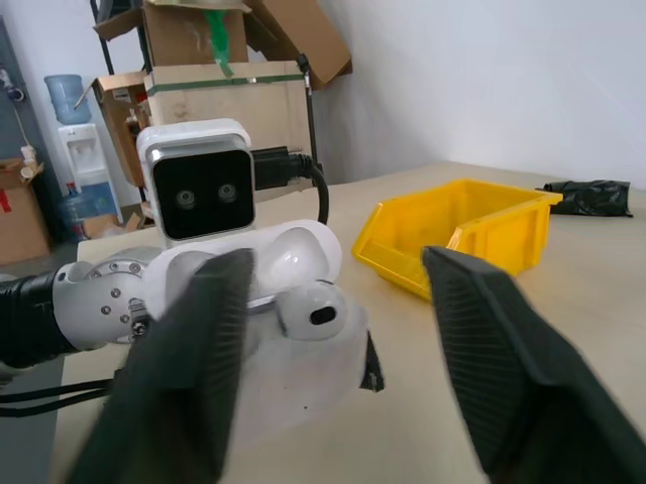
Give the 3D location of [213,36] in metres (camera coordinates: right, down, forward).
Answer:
(-0.266, -0.523, 1.006)

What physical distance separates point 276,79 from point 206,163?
94.3cm

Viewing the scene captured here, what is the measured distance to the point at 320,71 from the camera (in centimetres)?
107.6

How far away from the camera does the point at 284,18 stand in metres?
1.00

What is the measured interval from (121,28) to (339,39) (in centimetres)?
59.2

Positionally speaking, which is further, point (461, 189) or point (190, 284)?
point (461, 189)

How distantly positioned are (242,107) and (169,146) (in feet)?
2.96

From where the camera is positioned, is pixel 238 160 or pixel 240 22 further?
pixel 240 22

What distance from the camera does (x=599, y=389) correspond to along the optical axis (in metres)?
0.06

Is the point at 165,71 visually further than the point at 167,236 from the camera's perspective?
Yes

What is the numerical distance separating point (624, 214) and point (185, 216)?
24.56 inches

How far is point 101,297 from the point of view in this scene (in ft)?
0.77

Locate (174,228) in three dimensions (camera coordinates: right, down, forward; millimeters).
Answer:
(-66, -6, 182)

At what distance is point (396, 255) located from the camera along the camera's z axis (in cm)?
39.5

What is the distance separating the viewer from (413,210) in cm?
45.7

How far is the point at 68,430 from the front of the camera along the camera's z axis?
0.925ft

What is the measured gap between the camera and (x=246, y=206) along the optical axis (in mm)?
191
